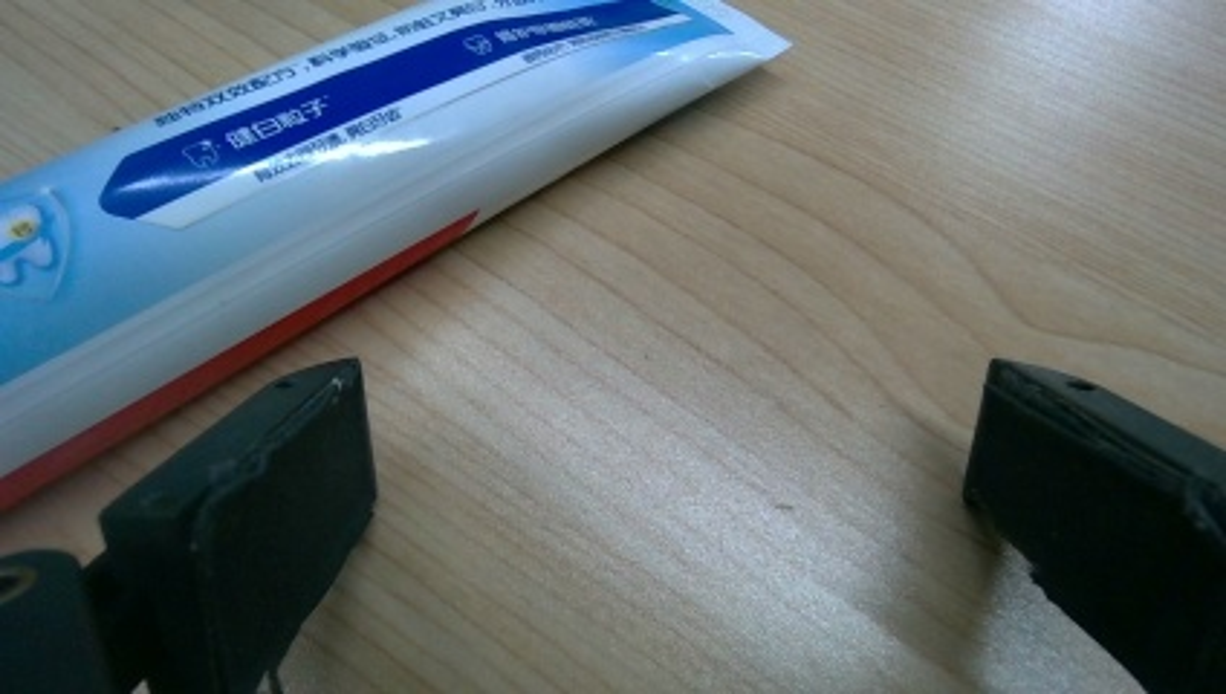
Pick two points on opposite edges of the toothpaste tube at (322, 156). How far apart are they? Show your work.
Real span ~ 3.7 cm
Endpoints: (271, 68), (393, 275)
Apparent span = sqrt((393 - 271)**2 + (275 - 68)**2) = 240 px
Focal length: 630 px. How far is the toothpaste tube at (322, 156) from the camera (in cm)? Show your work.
Distance = focal length * real span / apparent span = 630 * 3.7 / 240 = 9.7 cm
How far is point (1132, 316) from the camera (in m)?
0.112
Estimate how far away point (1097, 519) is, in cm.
6.5
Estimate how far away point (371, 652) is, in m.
0.089
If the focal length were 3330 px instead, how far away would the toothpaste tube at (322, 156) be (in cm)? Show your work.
Distance = focal length * real span / apparent span = 3330 * 3.7 / 240 = 51.3 cm
